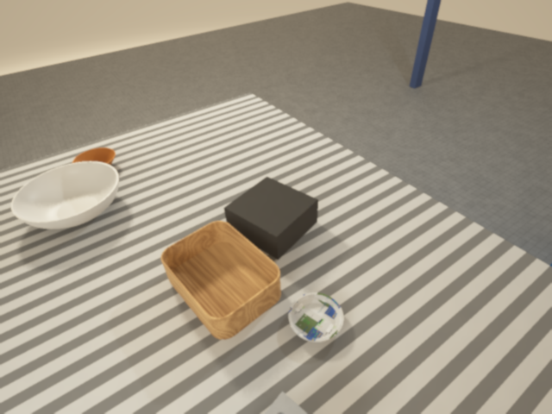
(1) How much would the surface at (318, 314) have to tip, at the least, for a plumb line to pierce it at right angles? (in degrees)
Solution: 0 deg
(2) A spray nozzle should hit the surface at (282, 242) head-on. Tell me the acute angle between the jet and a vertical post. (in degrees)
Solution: 90 deg
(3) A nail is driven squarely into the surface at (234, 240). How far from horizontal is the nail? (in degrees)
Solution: 1 deg
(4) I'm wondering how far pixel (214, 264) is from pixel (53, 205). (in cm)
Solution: 39.3 cm
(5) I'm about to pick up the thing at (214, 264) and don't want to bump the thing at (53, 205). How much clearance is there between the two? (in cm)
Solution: 19.1 cm
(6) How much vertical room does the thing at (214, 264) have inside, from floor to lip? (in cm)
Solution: 5.0 cm
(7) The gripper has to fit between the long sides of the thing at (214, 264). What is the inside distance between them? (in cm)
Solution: 11.9 cm
